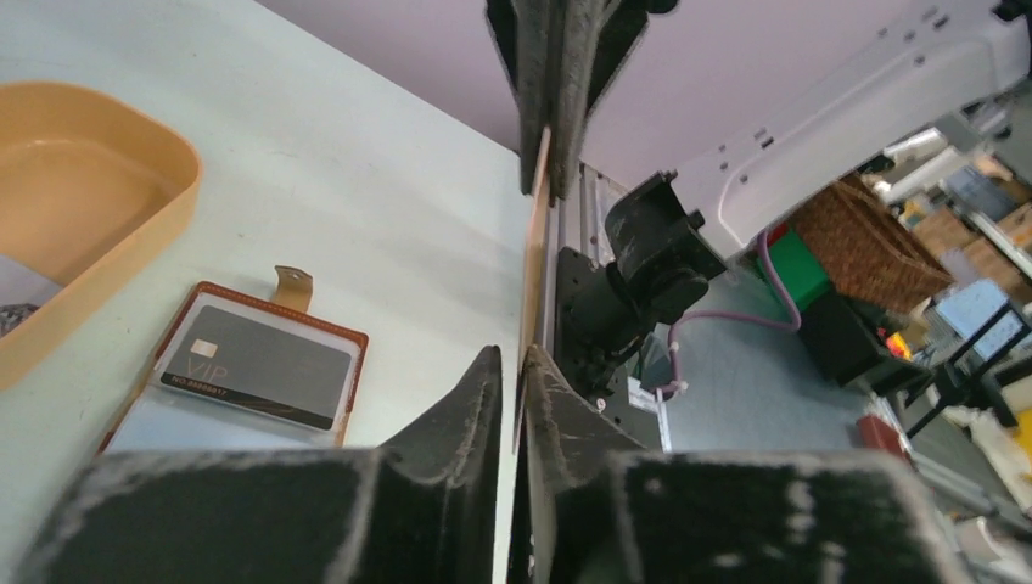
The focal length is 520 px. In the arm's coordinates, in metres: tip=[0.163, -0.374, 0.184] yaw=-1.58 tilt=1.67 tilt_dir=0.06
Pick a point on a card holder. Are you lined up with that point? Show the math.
Card holder: pixel (248, 388)
Going straight down, the gripper lands at: (334, 556)
Gap right in the image ≈ -0.067 m
Gap up in the image ≈ 0.067 m
Image right, in the arm's axes = (cos(yaw), sin(yaw)) = (cos(-1.58), sin(-1.58)) = (-0.009, -1.000)
Image up, in the arm's axes = (-sin(yaw), cos(yaw)) = (1.000, -0.009)
Move = gap right × image right + gap up × image up = -0.067 × (-0.009, -1.000) + 0.067 × (1.000, -0.009) = (0.068, 0.066) m
New position = tip + move = (0.163, -0.374) + (0.068, 0.066) = (0.231, -0.308) m
Distance to move = √(0.068² + 0.066²) = 0.095 m
Lined up (within 0.02 m)? 0.095 ≥ 0.02, so no
